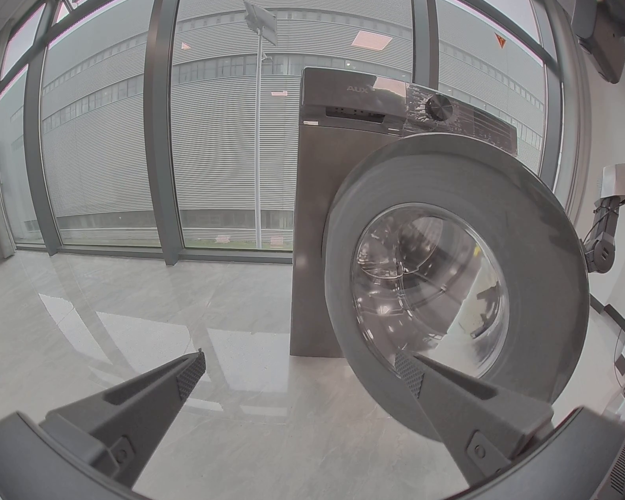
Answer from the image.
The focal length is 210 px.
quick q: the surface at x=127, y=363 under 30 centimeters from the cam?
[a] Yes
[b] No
b
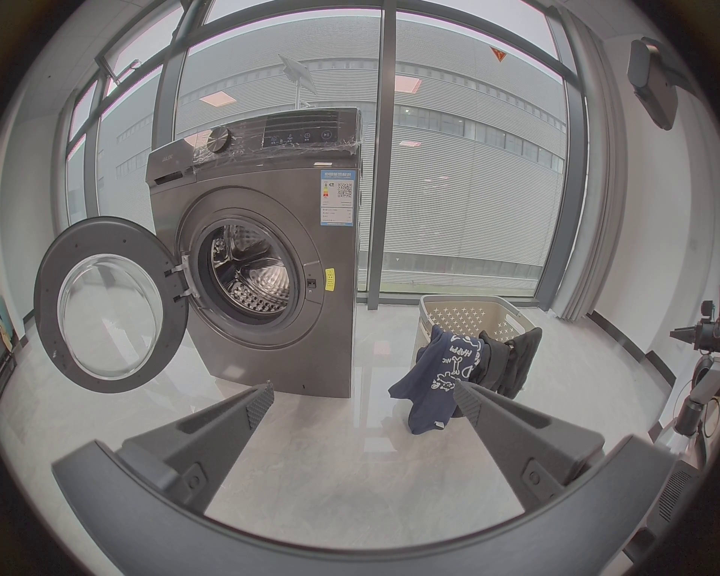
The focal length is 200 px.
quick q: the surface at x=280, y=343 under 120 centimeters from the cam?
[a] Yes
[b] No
a
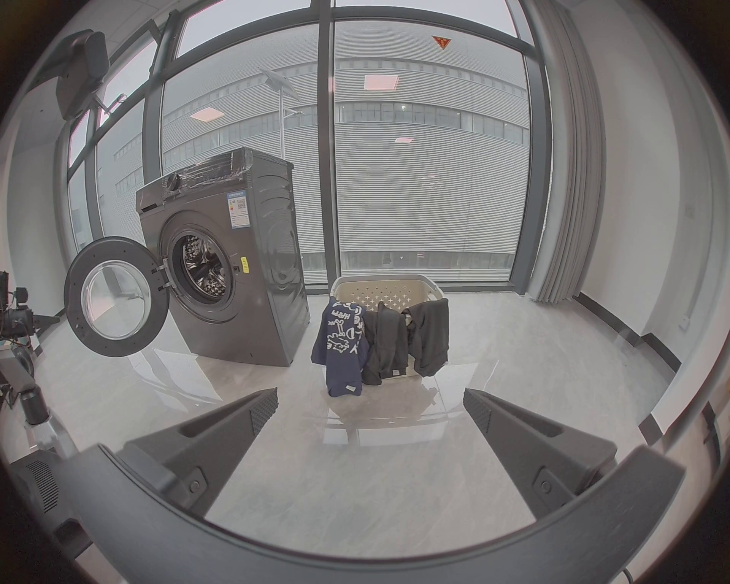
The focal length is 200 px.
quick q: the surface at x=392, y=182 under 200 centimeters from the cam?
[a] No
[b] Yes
b
